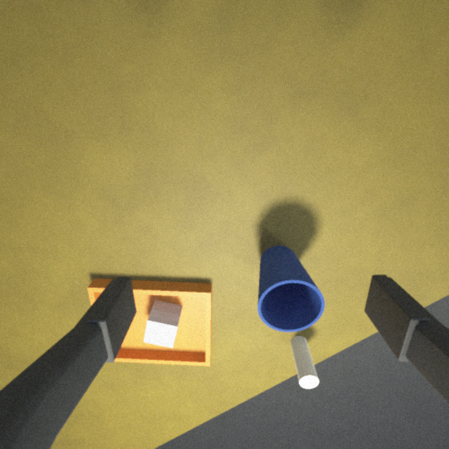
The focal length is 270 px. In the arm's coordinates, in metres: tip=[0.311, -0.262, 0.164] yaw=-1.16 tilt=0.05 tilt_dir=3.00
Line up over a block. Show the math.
Block: at (163, 324)
Going straight down, the gripper lands at: (240, 182)
Error right in the picture ≈ -0.096 m
Error up in the picture ≈ -0.169 m
Picture right, in the arm's axes = (cos(yaw), sin(yaw)) = (cos(-1.16), sin(-1.16)) = (0.399, -0.917)
Picture up, in the arm's axes = (-sin(yaw), cos(yaw)) = (0.917, 0.399)
Move = error right × picture right + error up × picture up = -0.096 × (0.399, -0.917) + (-0.169) × (0.917, 0.399) = (-0.193, 0.021) m
Goal = tip + move = (0.311, -0.262) + (-0.193, 0.021) = (0.118, -0.241) m
Length of the move = √((-0.193)² + 0.021²) = 0.194 m
Lined up before moving (within 0.02 m)? 0.194 ≥ 0.02, so no
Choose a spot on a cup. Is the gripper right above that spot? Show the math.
Cup: at (287, 298)
Going straight down, the gripper lands at: (240, 182)
Error right in the picture ≈ 0.054 m
Error up in the picture ≈ -0.126 m
Picture right, in the arm's axes = (cos(yaw), sin(yaw)) = (cos(-1.16), sin(-1.16)) = (0.399, -0.917)
Picture up, in the arm's axes = (-sin(yaw), cos(yaw)) = (0.917, 0.399)
Move = error right × picture right + error up × picture up = 0.054 × (0.399, -0.917) + (-0.126) × (0.917, 0.399) = (-0.094, -0.100) m
Goal = tip + move = (0.311, -0.262) + (-0.094, -0.100) = (0.217, -0.362) m
Length of the move = √((-0.094)² + (-0.100)²) = 0.137 m
Lined up (within 0.02 m)? 0.137 ≥ 0.02, so no
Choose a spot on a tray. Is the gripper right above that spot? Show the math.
Tray: at (188, 326)
Going straight down, the gripper lands at: (240, 182)
Error right in the picture ≈ -0.074 m
Error up in the picture ≈ -0.211 m
Picture right, in the arm's axes = (cos(yaw), sin(yaw)) = (cos(-1.16), sin(-1.16)) = (0.399, -0.917)
Picture up, in the arm's axes = (-sin(yaw), cos(yaw)) = (0.917, 0.399)
Move = error right × picture right + error up × picture up = -0.074 × (0.399, -0.917) + (-0.211) × (0.917, 0.399) = (-0.223, -0.016) m
Goal = tip + move = (0.311, -0.262) + (-0.223, -0.016) = (0.088, -0.278) m
Length of the move = √((-0.223)² + (-0.016)²) = 0.224 m
Lined up (within 0.02 m)? 0.224 ≥ 0.02, so no
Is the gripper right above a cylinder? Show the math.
Cylinder: at (304, 362)
Going straight down, the gripper lands at: (240, 182)
Error right in the picture ≈ 0.083 m
Error up in the picture ≈ -0.229 m
Picture right, in the arm's axes = (cos(yaw), sin(yaw)) = (cos(-1.16), sin(-1.16)) = (0.399, -0.917)
Picture up, in the arm's axes = (-sin(yaw), cos(yaw)) = (0.917, 0.399)
Move = error right × picture right + error up × picture up = 0.083 × (0.399, -0.917) + (-0.229) × (0.917, 0.399) = (-0.177, -0.167) m
Goal = tip + move = (0.311, -0.262) + (-0.177, -0.167) = (0.134, -0.429) m
Length of the move = √((-0.177)² + (-0.167)²) = 0.243 m
Lined up (within 0.02 m)? 0.243 ≥ 0.02, so no
